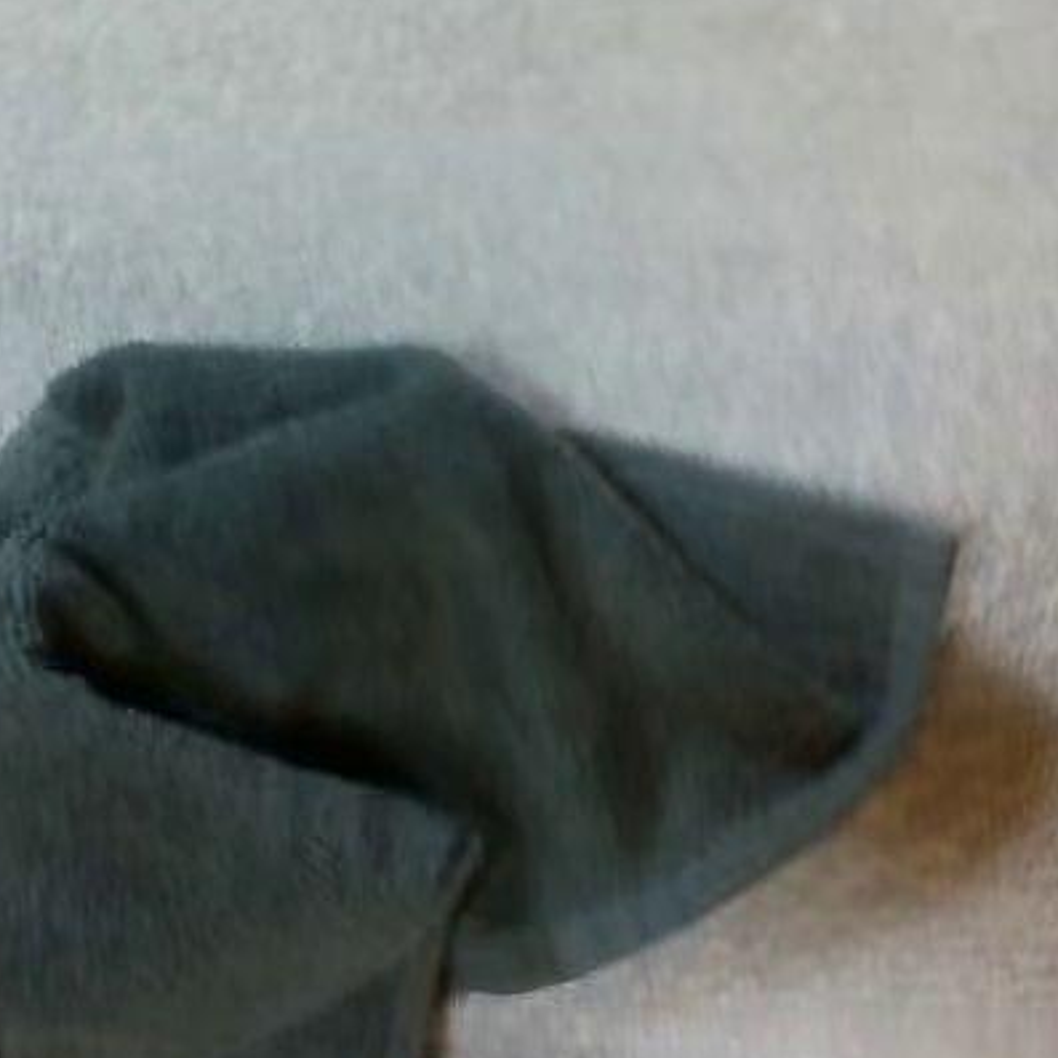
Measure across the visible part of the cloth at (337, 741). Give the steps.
Physical size ≈ 17.5 cm
Opposite edges: (36, 417), (559, 979)
Size in pixels = √((559 - 36)² + (979 - 417)²) = 768 px
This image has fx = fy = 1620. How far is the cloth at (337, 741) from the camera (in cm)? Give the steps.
Depth = focal length × physical size / size in pixels = 1620 × 17.5 / 768 = 36.9 cm
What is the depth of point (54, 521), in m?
0.331
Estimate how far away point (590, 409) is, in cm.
36.9
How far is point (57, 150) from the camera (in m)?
0.409
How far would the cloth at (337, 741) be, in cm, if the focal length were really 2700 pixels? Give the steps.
Depth = focal length × physical size / size in pixels = 2700 × 17.5 / 768 = 61.5 cm
